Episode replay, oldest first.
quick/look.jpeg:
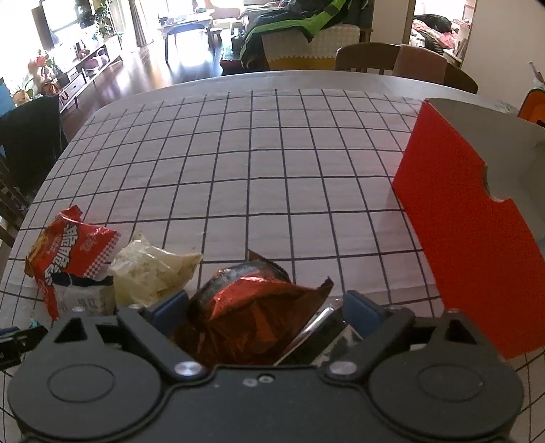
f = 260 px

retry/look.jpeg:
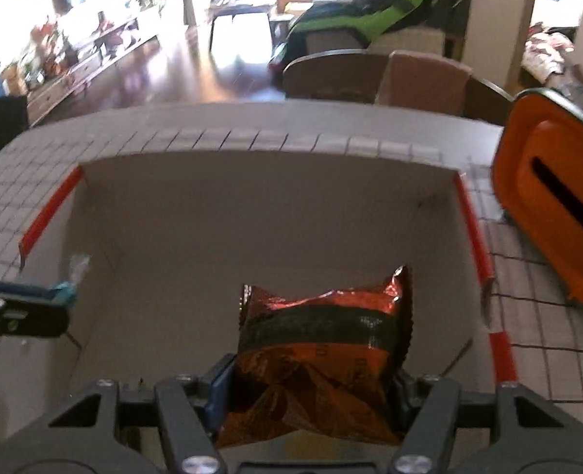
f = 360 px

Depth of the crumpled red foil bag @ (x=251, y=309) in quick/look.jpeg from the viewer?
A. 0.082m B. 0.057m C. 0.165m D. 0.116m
D
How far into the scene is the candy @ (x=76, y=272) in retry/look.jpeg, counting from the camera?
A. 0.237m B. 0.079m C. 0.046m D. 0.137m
A
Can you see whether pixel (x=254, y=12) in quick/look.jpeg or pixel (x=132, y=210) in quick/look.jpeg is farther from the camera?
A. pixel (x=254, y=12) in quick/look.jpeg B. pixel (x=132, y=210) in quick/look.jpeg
A
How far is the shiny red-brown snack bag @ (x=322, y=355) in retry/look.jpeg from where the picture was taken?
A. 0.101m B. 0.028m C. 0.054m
A
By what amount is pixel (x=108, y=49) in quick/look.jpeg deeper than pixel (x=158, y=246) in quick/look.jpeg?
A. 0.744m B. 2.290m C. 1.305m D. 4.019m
B
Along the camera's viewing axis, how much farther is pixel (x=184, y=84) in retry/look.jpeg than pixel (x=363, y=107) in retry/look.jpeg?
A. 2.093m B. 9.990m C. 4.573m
A
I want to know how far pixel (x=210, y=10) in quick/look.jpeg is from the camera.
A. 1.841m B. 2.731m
B
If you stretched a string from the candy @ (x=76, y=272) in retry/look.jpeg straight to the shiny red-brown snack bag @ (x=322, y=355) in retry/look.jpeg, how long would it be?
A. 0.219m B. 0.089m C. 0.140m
A
